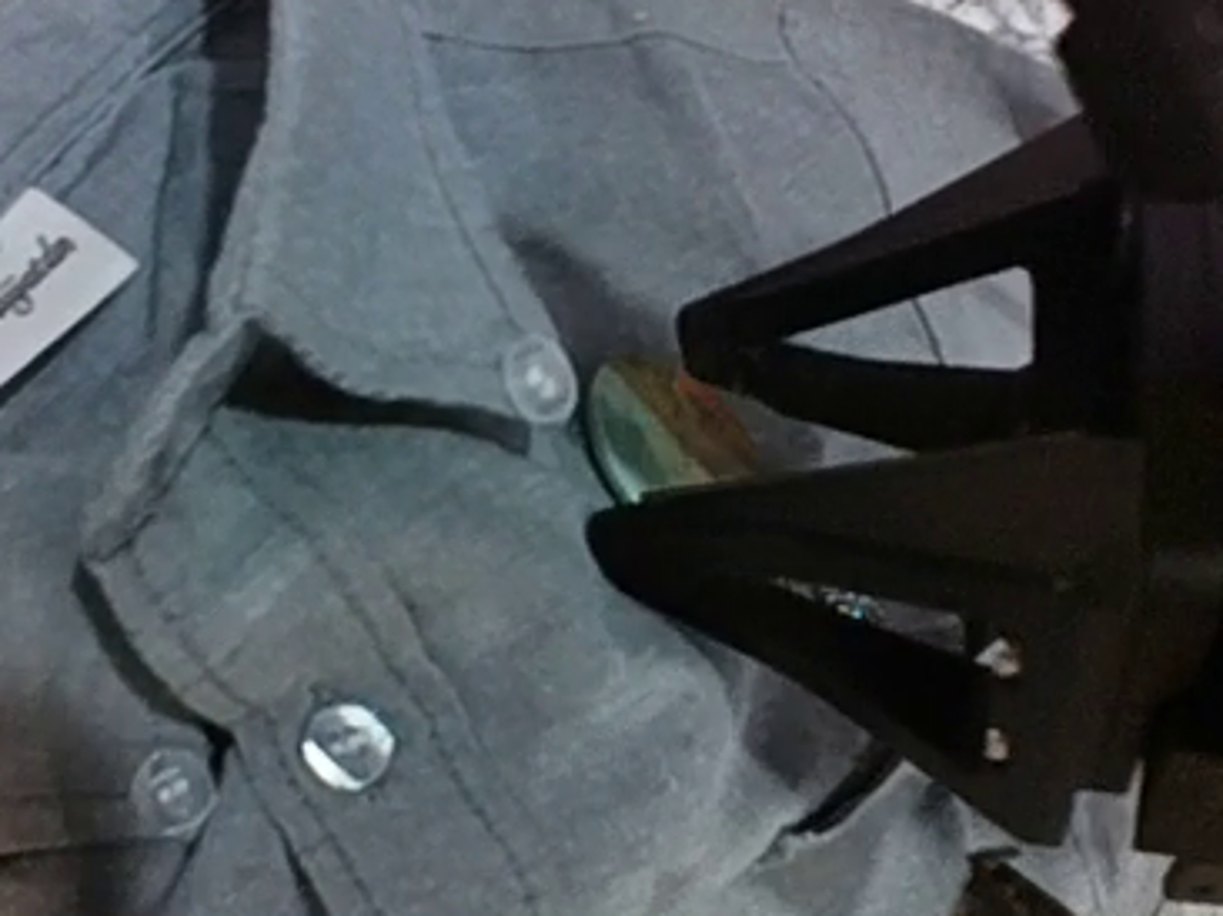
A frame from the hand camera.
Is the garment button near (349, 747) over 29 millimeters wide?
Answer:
nope
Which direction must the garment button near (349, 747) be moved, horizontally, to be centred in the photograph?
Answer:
right
